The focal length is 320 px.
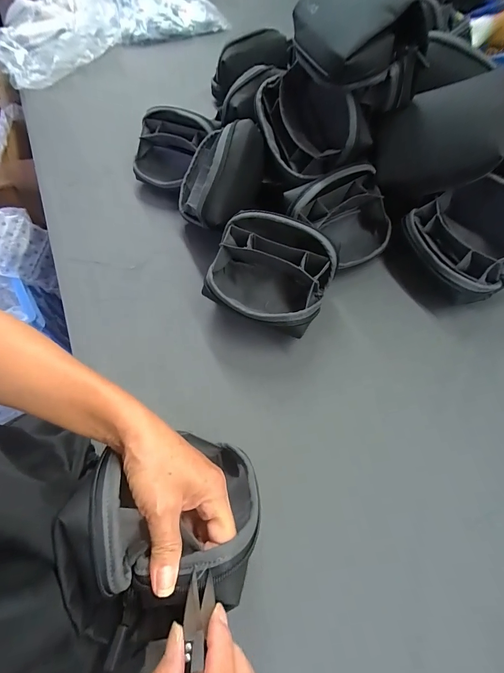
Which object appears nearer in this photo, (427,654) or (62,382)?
(62,382)

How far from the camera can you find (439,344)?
0.489 meters

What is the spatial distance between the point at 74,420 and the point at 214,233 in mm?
426

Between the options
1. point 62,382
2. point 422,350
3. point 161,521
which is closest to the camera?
point 161,521

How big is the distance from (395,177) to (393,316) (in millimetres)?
216

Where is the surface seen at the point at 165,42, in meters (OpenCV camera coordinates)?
(-0.317, -1.079, 1.162)

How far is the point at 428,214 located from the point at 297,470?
44.8 centimetres

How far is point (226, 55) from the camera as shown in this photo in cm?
70.7

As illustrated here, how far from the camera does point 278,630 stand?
1.314 ft

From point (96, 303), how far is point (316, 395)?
393mm

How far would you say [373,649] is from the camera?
37.7 centimetres

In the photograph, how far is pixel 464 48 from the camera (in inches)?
18.01

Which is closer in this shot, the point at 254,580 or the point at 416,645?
the point at 416,645

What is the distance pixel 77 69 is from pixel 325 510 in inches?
63.74

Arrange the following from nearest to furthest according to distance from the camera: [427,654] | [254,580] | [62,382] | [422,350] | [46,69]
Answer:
[62,382] → [427,654] → [254,580] → [422,350] → [46,69]

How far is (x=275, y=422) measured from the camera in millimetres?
509

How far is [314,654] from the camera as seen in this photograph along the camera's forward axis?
14.98 inches

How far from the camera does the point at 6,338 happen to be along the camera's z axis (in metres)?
0.244

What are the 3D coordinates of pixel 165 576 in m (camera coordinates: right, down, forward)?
(-0.055, 0.153, 0.202)

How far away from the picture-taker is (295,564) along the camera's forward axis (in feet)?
1.480

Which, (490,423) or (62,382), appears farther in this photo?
(490,423)

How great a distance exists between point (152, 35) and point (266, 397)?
1.466 m

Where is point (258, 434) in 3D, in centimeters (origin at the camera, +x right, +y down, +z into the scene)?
(1.0, 15.7, 50.8)
